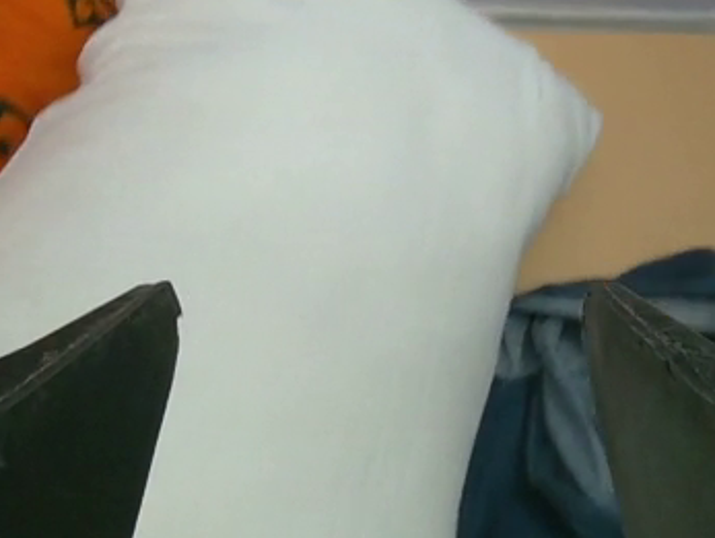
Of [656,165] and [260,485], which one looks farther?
[656,165]

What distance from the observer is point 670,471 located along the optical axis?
4.14 inches

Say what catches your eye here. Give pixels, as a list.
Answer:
- pillow (283, 281)

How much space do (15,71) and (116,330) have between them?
373mm

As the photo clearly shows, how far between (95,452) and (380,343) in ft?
0.811

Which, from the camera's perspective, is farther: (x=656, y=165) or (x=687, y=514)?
(x=656, y=165)

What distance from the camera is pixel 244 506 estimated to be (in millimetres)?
307

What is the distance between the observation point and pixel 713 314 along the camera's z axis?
0.537 metres

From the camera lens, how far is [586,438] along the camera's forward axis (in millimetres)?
526

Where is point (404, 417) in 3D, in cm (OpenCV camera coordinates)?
(2.1, 6.5, 36.1)

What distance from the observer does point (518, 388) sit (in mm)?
570

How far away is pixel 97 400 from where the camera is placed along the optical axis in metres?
0.118

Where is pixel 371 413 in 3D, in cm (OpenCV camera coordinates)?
(0.7, 6.1, 35.0)

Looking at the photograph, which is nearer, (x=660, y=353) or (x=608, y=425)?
(x=660, y=353)

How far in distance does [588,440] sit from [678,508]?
44.4cm

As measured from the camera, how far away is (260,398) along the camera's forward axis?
32.2 cm

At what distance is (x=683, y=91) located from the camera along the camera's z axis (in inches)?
30.71

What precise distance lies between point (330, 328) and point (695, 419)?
0.849ft
